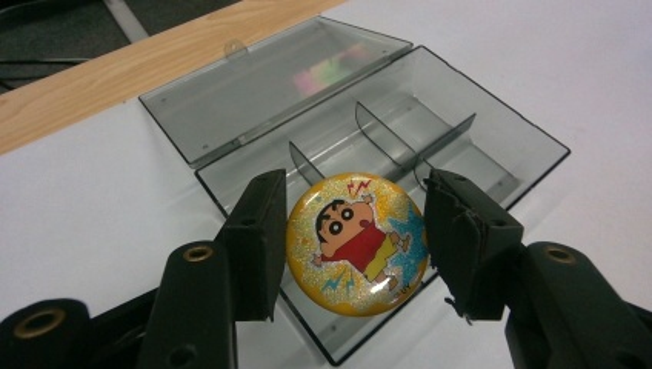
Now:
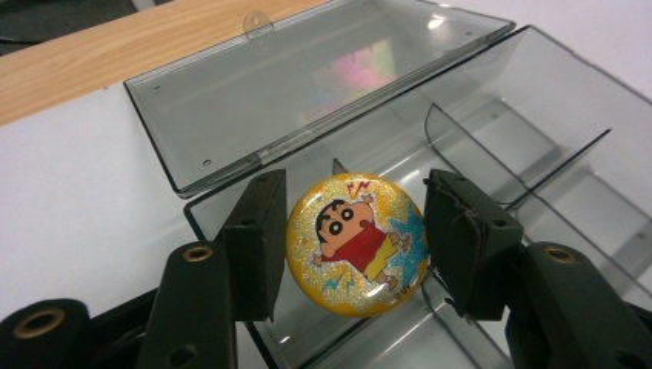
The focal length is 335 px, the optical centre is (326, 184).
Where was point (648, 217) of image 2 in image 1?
[507, 171]
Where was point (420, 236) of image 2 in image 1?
on the gripper
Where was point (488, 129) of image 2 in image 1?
[403, 118]
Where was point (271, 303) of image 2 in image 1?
on the gripper
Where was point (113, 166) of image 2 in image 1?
[137, 157]
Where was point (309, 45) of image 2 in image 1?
[275, 62]
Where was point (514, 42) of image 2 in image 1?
[413, 56]
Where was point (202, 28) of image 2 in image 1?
[191, 52]
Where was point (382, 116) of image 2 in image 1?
[321, 111]
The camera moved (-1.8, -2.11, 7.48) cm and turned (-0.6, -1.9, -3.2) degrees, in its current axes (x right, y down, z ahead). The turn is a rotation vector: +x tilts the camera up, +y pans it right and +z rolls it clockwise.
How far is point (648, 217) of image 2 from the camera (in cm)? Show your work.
Match in image 1: (507, 171)
Lens distortion: small
With the camera's turn undone = (507, 171) rotated by (0.6, 1.9, 3.2) degrees = (522, 178)
Disparity in x = 522 - 648 = -126 px
Pixels from centre = 522 - 326 = 196 px
Depth = (focal length * move right - pixels from centre * move ahead) / disparity = (335 * (-1.8) - 196 * 7.48) / (-126) = (-603 - 1466.08) / (-126) = -2069.08 / (-126) = 16.4 cm
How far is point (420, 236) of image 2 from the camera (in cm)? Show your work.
Match in image 1: it moves with the camera, so can't triangulate
Depth ≈ 9.0 cm
